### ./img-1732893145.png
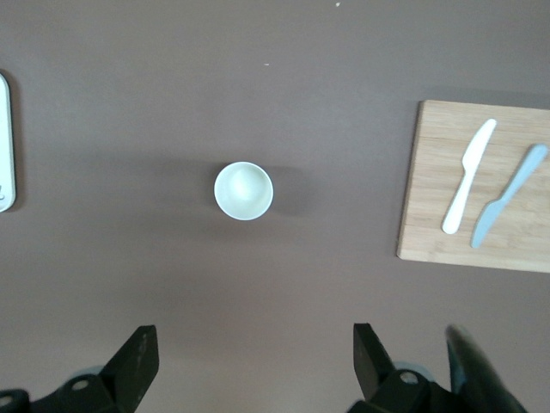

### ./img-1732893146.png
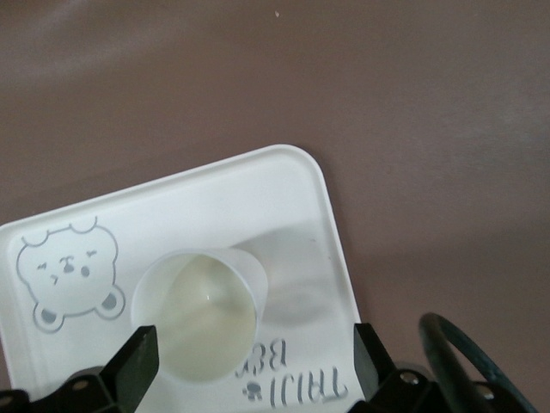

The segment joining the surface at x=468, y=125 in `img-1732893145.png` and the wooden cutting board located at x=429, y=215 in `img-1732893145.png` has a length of 13.8 cm.
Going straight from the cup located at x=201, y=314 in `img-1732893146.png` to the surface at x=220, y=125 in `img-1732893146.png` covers 15.1 cm.
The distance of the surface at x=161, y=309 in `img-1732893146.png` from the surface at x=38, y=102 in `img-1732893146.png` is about 22.3 cm.
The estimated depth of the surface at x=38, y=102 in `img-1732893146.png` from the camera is 29.8 cm.
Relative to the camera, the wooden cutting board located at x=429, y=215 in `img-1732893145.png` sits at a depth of 49.2 cm.
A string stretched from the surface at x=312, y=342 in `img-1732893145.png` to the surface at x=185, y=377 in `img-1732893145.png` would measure 23.0 cm.
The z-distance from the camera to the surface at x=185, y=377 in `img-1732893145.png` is 57.2 cm.
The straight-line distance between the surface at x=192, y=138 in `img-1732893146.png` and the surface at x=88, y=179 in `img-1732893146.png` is 10.3 cm.
